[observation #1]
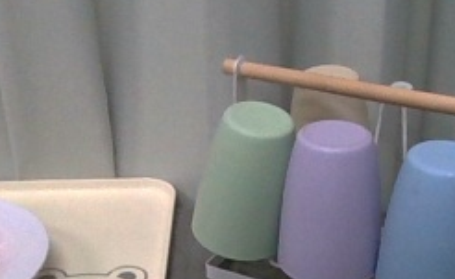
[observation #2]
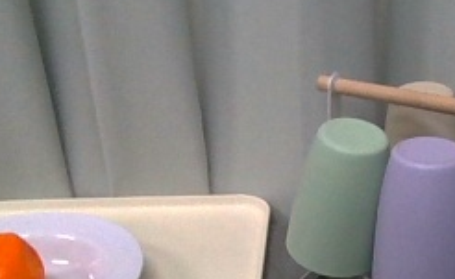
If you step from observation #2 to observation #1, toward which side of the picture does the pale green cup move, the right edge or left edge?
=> left edge
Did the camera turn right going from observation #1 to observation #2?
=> no
